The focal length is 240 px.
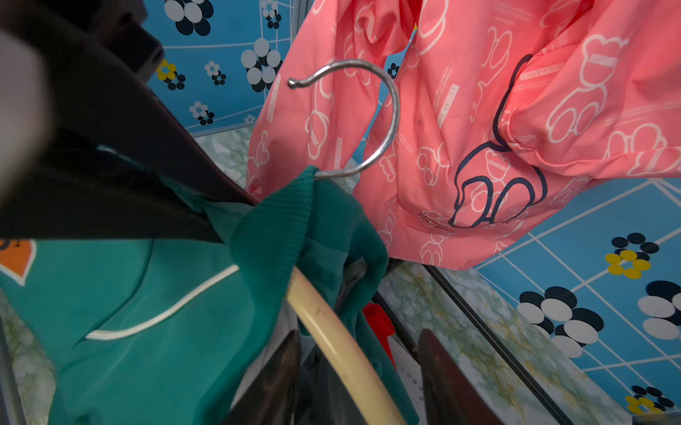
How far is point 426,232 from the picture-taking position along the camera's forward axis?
0.362m

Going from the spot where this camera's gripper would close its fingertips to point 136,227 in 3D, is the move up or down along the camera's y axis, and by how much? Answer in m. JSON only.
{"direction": "up", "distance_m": 0.045}

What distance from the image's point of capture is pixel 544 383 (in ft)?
1.632

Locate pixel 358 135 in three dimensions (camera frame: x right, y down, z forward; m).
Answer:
(0.006, -0.081, 0.281)

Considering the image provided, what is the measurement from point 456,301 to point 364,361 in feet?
1.764

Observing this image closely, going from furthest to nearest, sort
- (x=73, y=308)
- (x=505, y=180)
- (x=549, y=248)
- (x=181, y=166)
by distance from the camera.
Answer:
(x=549, y=248) > (x=505, y=180) > (x=73, y=308) > (x=181, y=166)

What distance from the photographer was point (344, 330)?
86 mm

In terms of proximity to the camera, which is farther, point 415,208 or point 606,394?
point 606,394

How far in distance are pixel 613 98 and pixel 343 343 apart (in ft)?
0.787

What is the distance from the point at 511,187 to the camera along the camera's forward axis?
259mm

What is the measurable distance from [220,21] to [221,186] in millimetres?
687

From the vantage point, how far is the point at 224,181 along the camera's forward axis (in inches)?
3.92

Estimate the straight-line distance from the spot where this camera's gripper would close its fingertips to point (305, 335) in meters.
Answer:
0.030

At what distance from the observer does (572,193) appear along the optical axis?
0.848 ft

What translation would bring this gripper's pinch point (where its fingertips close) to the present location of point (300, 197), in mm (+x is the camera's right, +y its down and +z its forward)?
(-26, -55, 1)

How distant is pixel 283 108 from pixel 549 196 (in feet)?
0.966

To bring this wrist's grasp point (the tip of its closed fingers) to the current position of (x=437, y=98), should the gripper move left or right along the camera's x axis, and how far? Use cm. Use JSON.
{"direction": "right", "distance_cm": 6.9}

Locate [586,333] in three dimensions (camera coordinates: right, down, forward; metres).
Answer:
(0.496, 0.251, 0.507)

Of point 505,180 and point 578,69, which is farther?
point 505,180

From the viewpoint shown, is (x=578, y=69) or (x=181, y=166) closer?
(x=181, y=166)

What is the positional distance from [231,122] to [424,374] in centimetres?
83.5

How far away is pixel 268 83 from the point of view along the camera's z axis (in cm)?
75.7

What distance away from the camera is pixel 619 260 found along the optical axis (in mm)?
429

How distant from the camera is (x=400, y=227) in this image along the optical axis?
0.354m

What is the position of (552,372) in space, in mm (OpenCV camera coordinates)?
(434, 338, 519)

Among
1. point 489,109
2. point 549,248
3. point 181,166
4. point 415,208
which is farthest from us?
point 549,248

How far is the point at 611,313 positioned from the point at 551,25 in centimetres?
54.8
